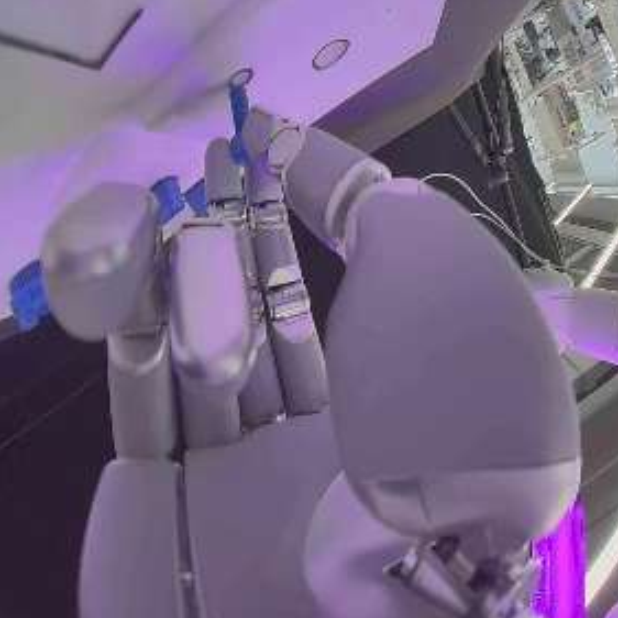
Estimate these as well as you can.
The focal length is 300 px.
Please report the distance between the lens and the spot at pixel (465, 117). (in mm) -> Roughly 593 mm
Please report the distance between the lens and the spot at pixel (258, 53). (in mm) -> Roughly 102 mm
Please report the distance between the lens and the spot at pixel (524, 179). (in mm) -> Roughly 1191 mm
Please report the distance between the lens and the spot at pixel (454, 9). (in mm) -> Roughly 146 mm
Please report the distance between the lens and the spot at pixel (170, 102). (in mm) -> Roughly 103 mm
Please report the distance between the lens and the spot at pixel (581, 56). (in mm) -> Roughly 1834 mm
